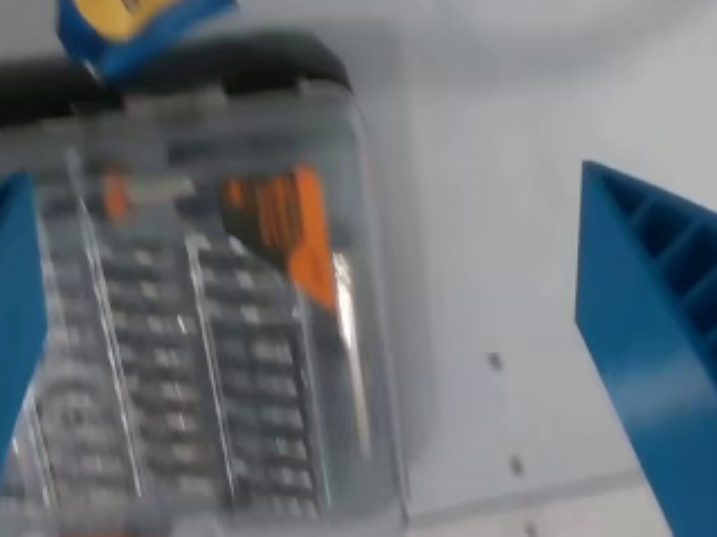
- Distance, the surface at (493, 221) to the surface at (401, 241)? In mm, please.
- 25 mm
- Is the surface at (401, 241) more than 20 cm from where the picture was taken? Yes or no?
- yes
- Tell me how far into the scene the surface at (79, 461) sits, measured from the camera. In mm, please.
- 373 mm
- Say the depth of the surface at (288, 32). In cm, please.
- 34.2 cm
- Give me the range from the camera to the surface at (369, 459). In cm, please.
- 37.5 cm
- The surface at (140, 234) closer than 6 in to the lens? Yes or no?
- no
